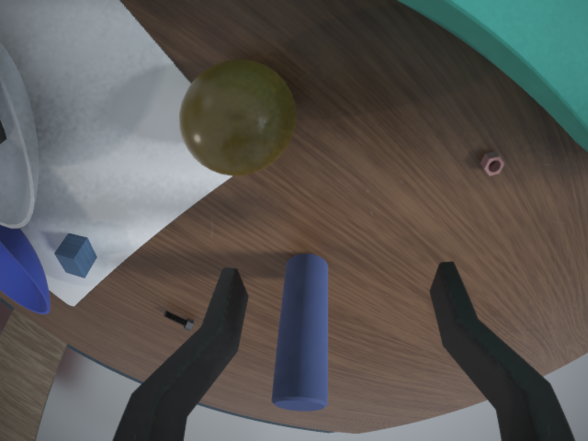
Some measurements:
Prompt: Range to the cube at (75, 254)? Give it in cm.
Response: Around 16.6 cm

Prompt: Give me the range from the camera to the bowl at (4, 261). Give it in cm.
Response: Around 21.2 cm

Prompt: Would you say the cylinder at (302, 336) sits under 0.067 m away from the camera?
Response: No

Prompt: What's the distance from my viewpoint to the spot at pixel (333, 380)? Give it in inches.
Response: Around 12.4 in

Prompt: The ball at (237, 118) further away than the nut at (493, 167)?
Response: No

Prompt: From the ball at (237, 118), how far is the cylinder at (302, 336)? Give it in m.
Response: Around 0.096 m

